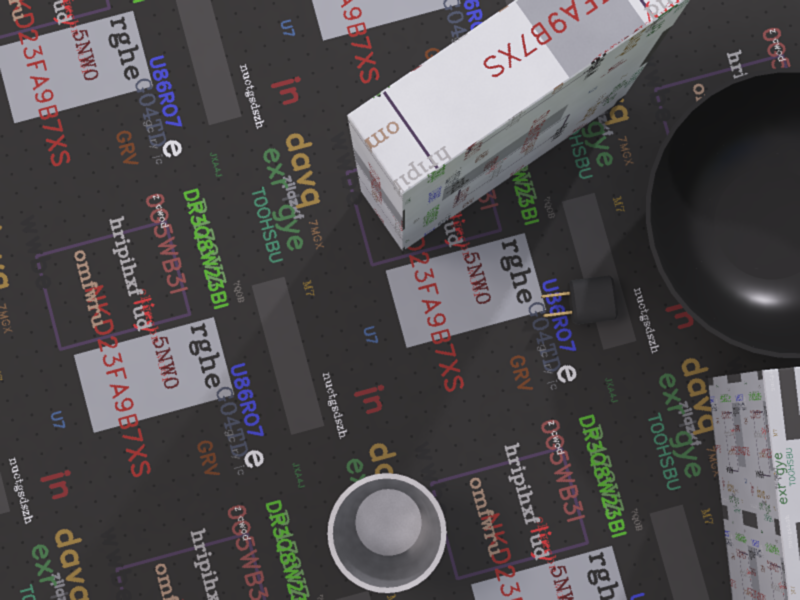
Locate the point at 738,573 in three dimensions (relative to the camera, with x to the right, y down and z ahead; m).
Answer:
(0.217, 0.175, 1.051)

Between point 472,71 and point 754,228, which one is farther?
point 754,228

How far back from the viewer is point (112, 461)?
3.568 feet

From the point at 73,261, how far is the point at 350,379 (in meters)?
0.202

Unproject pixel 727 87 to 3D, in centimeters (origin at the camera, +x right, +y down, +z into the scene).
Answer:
(20.8, -13.5, 104.2)

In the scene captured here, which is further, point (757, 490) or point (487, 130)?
point (757, 490)

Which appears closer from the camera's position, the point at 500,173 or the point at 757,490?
the point at 757,490

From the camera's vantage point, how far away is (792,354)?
1.028 metres

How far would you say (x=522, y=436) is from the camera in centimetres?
108.8

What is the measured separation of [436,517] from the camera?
39.00 inches

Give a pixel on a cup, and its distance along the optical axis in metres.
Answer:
(386,533), 1.080 metres

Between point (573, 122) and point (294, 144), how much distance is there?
0.633ft

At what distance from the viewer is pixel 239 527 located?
108.4cm

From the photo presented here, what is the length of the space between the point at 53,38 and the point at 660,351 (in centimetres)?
46.0

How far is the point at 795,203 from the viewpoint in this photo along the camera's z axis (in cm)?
109.5

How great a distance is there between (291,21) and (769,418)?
0.424 metres

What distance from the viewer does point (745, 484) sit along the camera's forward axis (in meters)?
1.002

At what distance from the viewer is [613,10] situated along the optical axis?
0.829 metres
